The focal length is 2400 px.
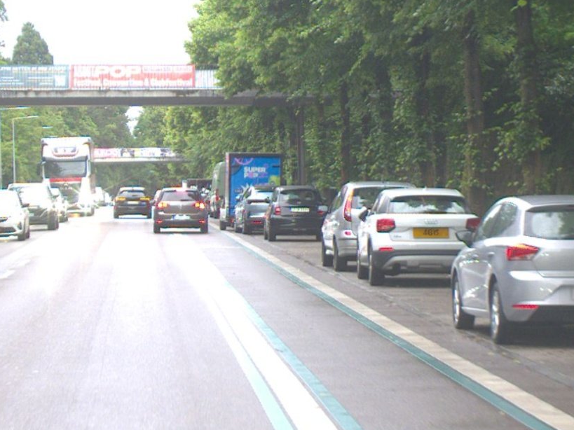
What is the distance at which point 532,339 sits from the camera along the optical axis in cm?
2336

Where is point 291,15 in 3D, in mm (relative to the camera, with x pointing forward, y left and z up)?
(66666, -127, 5483)

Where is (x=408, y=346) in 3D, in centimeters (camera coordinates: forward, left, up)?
(2231, -112, -121)

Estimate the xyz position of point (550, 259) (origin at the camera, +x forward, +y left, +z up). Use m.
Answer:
(22.84, -2.49, -0.42)

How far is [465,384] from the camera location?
18227mm

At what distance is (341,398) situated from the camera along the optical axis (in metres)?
17.1

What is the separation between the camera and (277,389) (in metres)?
17.7

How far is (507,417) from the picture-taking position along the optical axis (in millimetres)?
15770

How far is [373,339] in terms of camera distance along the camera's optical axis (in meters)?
23.4

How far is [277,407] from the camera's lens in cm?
1617

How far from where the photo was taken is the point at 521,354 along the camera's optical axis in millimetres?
21528

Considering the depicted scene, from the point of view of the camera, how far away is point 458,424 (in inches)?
600
